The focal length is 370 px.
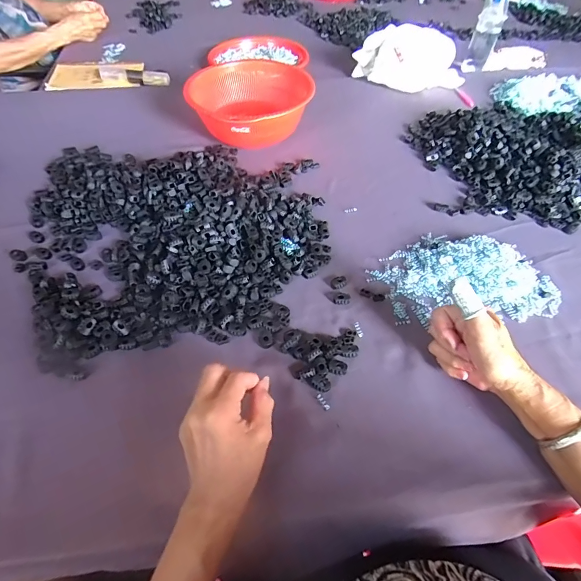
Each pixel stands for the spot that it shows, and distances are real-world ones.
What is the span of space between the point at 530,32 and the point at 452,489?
4.409 ft

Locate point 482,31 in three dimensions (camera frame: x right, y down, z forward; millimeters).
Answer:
(468, -631, 914)

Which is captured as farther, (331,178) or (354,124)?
(354,124)

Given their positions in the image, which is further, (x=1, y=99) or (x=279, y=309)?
(x=1, y=99)

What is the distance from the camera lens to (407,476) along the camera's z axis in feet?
1.27

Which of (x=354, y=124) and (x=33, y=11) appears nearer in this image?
(x=354, y=124)

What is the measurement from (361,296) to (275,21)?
111.9 centimetres

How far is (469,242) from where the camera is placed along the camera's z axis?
21.42 inches

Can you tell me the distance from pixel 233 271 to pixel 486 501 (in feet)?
1.27

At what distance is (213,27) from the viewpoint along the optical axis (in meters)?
1.17

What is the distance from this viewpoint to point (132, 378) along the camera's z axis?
447 mm

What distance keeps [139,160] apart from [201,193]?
0.653 ft

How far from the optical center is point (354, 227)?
0.59 meters

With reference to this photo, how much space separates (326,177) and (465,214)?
9.45 inches

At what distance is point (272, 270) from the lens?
51.8 cm

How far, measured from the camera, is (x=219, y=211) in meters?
0.56

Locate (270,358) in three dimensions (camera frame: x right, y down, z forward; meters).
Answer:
(-0.024, 0.081, 0.445)

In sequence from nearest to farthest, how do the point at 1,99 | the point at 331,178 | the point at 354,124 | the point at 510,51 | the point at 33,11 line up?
1. the point at 331,178
2. the point at 354,124
3. the point at 1,99
4. the point at 510,51
5. the point at 33,11

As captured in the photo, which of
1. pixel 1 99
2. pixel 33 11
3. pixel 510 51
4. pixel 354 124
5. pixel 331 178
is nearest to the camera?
pixel 331 178

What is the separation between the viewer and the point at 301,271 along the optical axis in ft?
1.73

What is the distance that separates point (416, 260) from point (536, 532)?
0.36 m

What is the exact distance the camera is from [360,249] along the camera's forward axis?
0.56 metres

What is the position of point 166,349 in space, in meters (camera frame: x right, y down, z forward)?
(-0.152, 0.073, 0.459)
